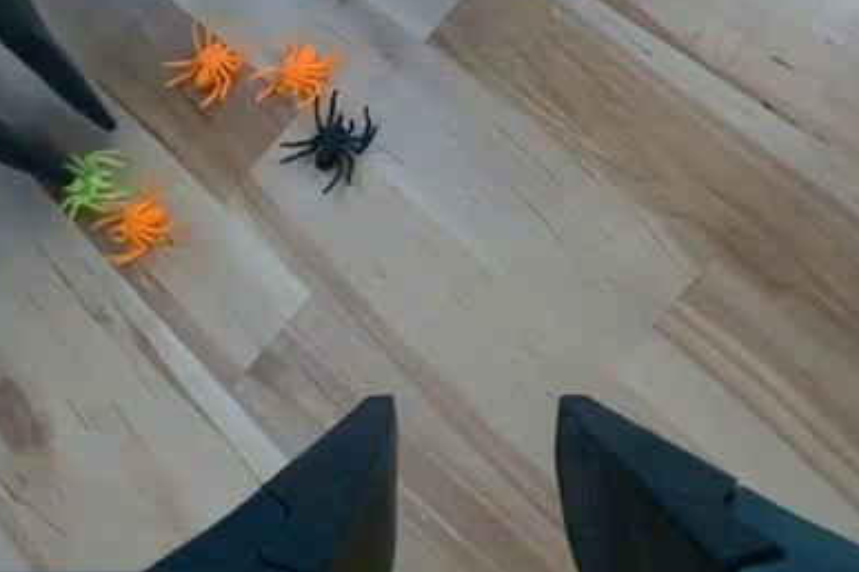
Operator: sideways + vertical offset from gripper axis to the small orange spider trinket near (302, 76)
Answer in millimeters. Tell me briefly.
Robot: The gripper should go 51 mm left and 41 mm up.
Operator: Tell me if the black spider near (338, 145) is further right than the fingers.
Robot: No
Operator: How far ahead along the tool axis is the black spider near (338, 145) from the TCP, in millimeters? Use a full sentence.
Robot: Only counting the approach direction, the black spider near (338, 145) is forward of the fingertip plane by 153 mm.
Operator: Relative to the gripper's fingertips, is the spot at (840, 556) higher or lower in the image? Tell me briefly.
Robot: In the image, the spot at (840, 556) appears lower than the gripper's fingertips.
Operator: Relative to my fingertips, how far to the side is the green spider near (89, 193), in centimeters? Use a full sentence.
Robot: Relative to the jaws, the side-to-side position of the green spider near (89, 193) is 13.4 cm left.
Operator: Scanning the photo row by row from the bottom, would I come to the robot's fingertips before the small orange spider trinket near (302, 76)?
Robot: Yes.
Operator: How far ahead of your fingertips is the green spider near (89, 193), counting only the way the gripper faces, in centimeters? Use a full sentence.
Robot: For the fingertips to be even with the green spider near (89, 193), the arm must advance 17.2 cm.
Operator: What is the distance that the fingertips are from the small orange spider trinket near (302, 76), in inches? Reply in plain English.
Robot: Straight-line range from the fingertips to the small orange spider trinket near (302, 76): 7.2 in.
